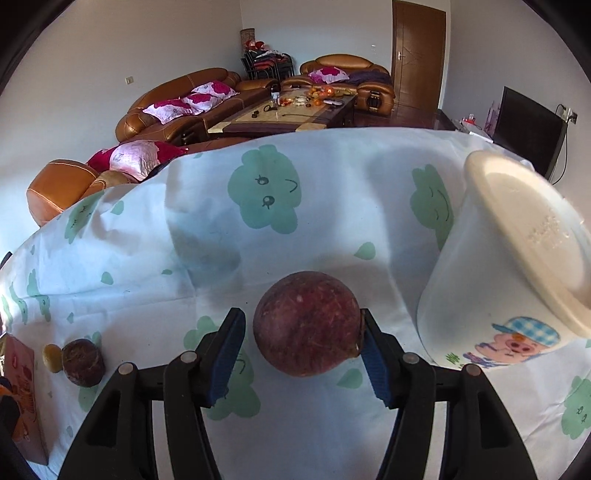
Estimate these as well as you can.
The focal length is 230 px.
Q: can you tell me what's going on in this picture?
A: a black two-fingered gripper is closing around a round purple fruit on a patterned cloth, with a living room in the background.
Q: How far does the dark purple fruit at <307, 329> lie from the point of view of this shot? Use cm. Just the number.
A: 8.9
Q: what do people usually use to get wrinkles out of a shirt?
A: an iron
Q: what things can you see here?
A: purple fruit, white tub, gripper, brown sofas, pink and white cushions, low table, black screen, door
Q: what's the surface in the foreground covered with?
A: a white cloth with green cartoon shapes
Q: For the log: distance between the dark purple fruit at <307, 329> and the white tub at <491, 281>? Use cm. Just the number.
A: 7.3
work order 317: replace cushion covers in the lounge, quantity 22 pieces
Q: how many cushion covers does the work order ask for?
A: it asks for 22 pieces.
